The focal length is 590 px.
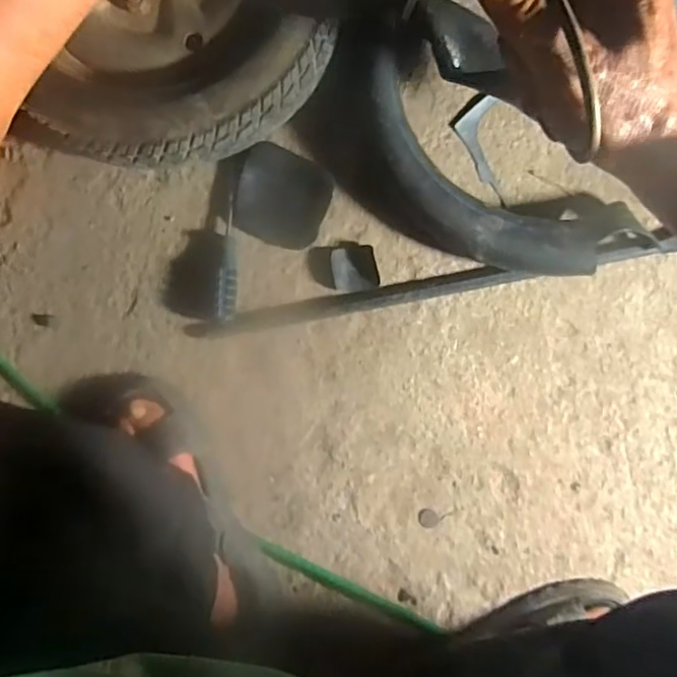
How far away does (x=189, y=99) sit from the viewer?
0.58 metres

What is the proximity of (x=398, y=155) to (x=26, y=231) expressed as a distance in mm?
448

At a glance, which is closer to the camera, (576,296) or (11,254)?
(576,296)

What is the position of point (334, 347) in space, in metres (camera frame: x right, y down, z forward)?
(-0.004, 0.008, 0.656)

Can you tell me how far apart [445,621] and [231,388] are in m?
0.34

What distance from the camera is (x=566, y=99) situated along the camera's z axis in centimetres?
24.3

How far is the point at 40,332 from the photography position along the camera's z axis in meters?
0.69

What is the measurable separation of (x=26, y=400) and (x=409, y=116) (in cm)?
55.1

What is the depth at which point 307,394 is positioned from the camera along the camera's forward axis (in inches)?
25.79

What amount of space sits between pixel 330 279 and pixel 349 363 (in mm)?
96

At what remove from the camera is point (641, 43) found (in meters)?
0.23

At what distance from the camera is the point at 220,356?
0.67 m

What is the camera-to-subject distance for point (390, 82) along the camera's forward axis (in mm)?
577

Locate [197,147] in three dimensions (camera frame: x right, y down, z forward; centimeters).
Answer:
(-14.9, -20.2, 60.3)

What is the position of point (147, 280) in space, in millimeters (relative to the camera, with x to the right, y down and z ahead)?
(-220, -69, 679)

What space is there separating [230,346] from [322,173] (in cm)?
22.1

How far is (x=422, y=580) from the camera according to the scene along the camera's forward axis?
0.66 m

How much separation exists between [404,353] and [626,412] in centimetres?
24.5

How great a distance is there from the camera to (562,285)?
63.0 centimetres
